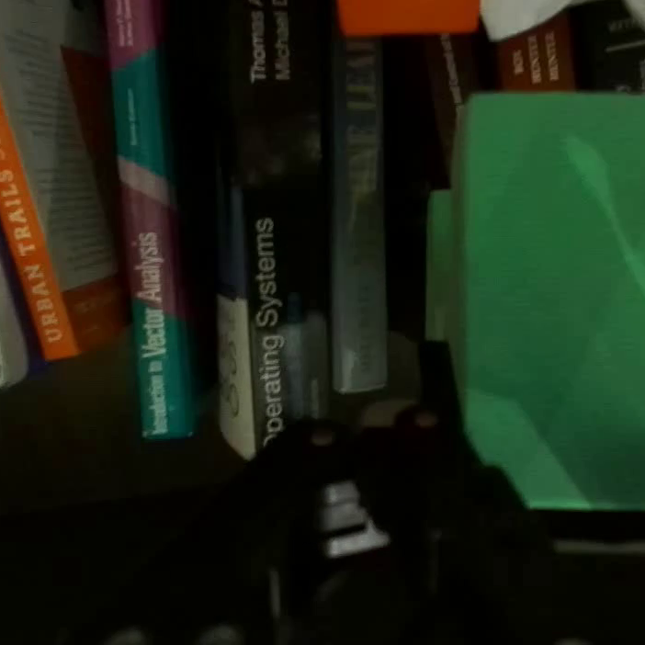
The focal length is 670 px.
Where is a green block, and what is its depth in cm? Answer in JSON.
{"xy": [565, 287], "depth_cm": 11.8}
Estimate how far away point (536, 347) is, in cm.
11.9
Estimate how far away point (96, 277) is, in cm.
28.4
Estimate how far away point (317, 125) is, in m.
0.266
